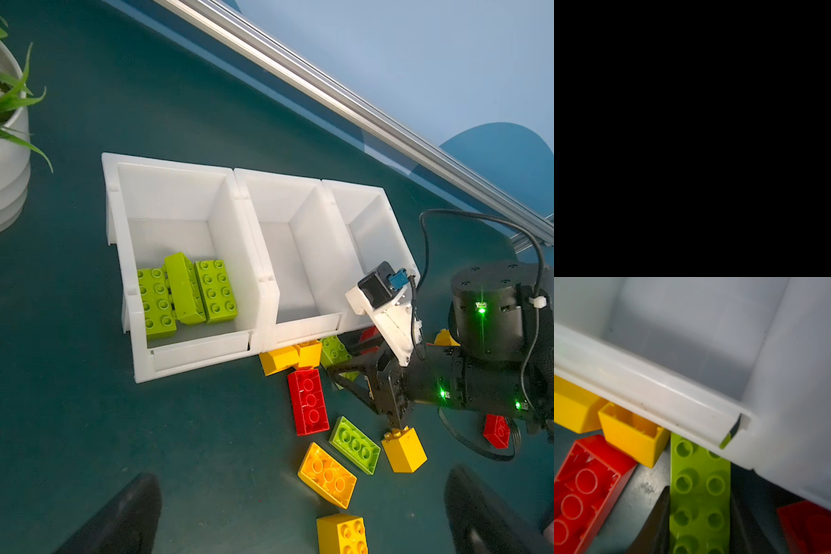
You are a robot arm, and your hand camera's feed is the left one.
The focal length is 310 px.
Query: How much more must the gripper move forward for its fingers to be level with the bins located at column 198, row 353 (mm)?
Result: 172
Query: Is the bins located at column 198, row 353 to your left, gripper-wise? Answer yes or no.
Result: yes
